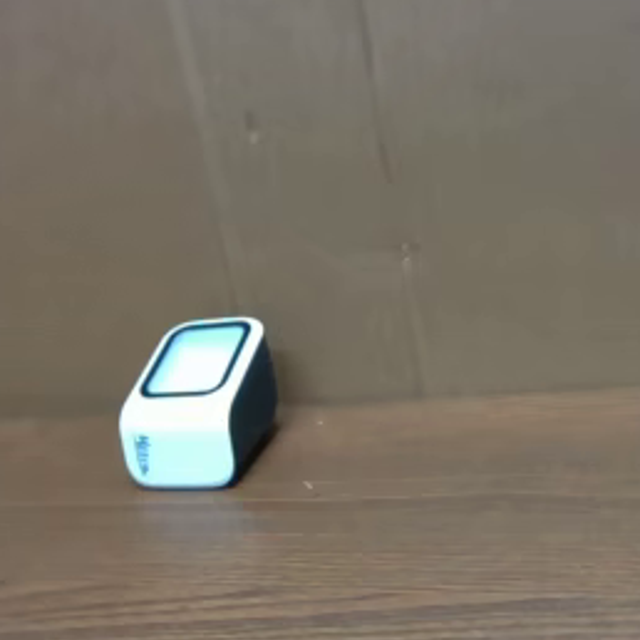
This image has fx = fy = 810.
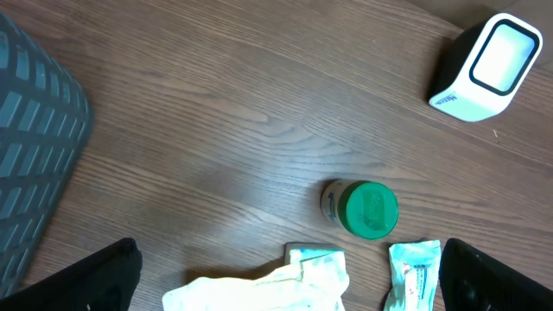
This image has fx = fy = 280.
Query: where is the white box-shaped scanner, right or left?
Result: Right
